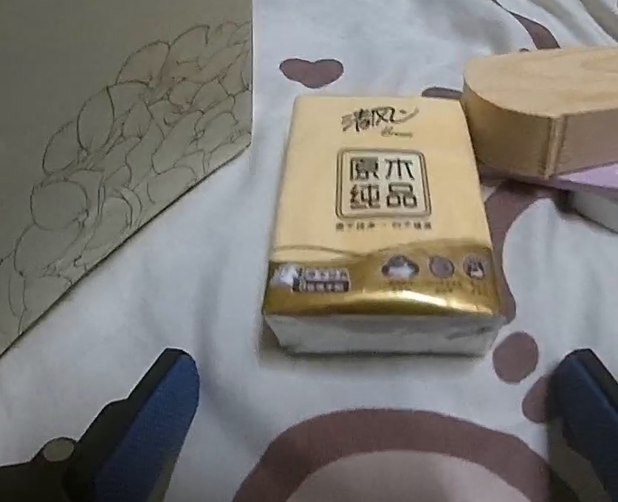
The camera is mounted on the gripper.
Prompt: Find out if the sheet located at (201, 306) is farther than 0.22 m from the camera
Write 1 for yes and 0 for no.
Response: 0

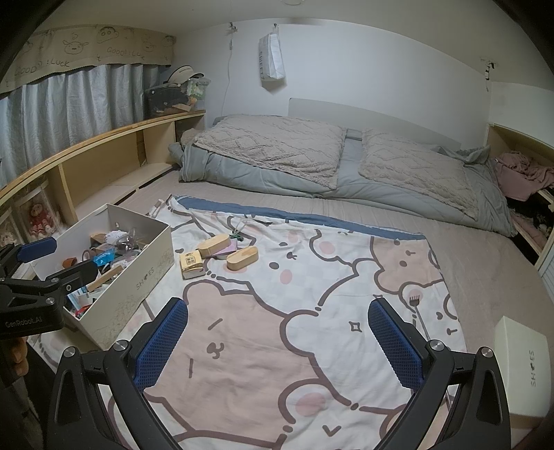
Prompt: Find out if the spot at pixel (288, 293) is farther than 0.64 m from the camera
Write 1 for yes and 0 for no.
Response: 0

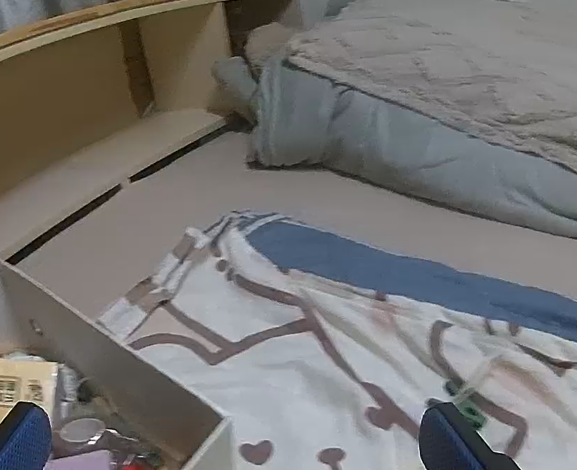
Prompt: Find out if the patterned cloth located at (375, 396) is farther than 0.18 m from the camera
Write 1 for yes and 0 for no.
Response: 1

